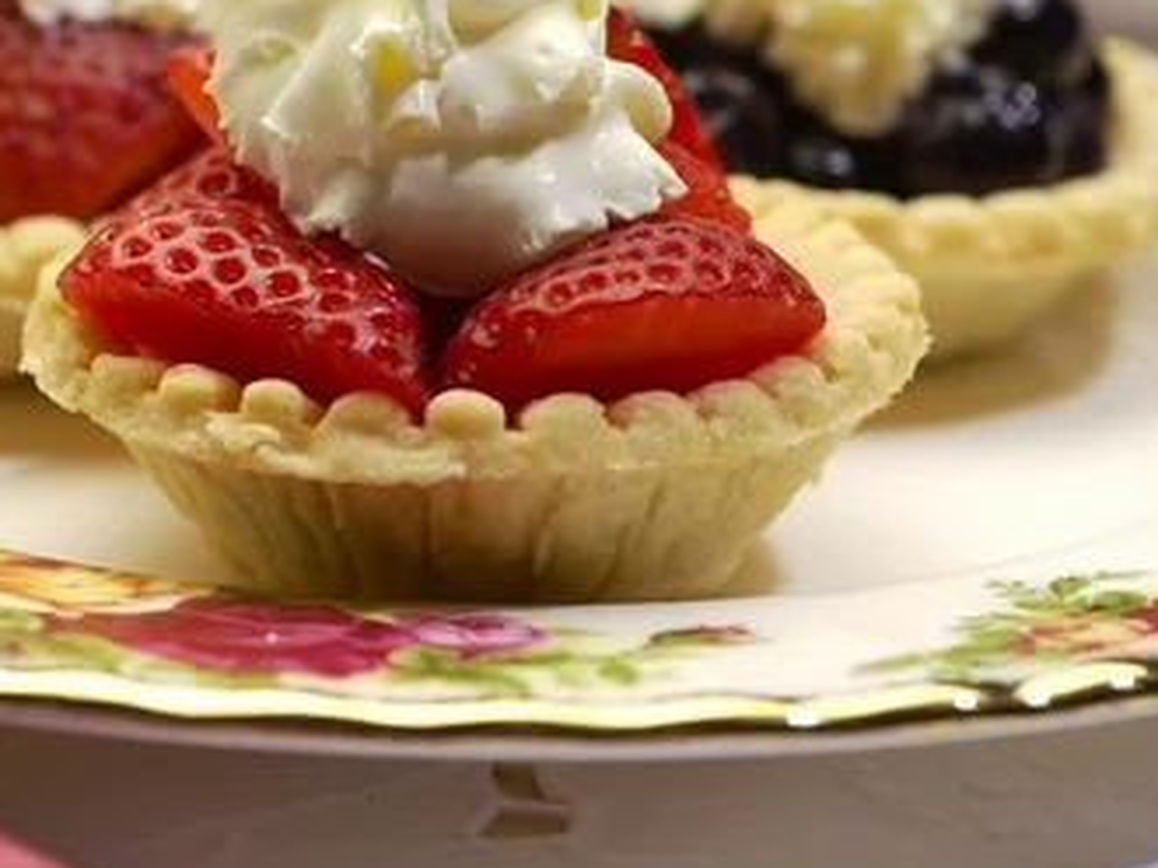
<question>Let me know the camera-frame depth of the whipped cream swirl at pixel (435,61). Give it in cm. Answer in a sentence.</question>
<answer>The camera is separated from the whipped cream swirl at pixel (435,61) by 37.0 cm.</answer>
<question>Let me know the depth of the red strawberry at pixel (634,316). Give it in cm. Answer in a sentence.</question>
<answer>The camera is separated from the red strawberry at pixel (634,316) by 36.0 cm.</answer>
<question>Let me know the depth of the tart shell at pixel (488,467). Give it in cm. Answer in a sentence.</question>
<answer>The camera is separated from the tart shell at pixel (488,467) by 35.7 cm.</answer>
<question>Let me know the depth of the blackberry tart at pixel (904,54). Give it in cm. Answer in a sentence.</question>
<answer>The camera is separated from the blackberry tart at pixel (904,54) by 44.3 cm.</answer>
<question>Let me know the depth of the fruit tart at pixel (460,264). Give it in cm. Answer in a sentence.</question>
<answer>The camera is separated from the fruit tart at pixel (460,264) by 37.0 cm.</answer>
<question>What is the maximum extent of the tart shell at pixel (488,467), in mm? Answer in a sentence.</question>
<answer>The physical length of the tart shell at pixel (488,467) comes to roughly 71 mm.</answer>
